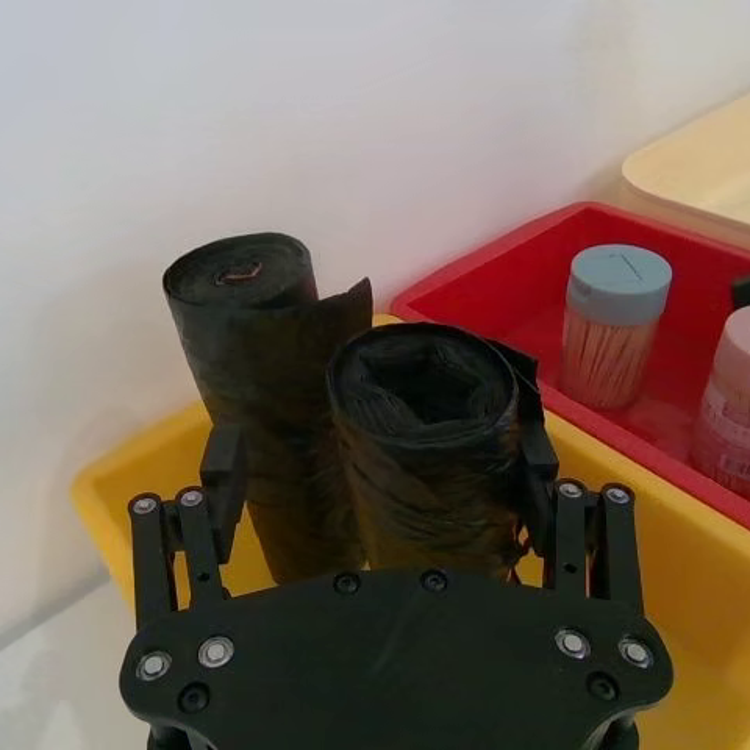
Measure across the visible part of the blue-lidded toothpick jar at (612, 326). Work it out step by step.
True size ≈ 4.6 cm
Endpoints: (564, 318), (655, 334)
Size in the image = √((655 − 564)² + (334 − 318)²) = 92 px
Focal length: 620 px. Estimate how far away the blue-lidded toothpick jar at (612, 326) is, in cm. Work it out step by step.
Distance = focal length × true size ÷ size in the image = 620 × 4.6 ÷ 92 = 31.0 cm
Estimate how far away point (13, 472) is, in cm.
25.5
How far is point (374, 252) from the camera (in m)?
0.33
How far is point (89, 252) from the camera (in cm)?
23.7
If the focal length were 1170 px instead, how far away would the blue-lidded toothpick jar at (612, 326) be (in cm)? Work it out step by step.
Distance = focal length × true size ÷ size in the image = 1170 × 4.6 ÷ 92 = 58.5 cm
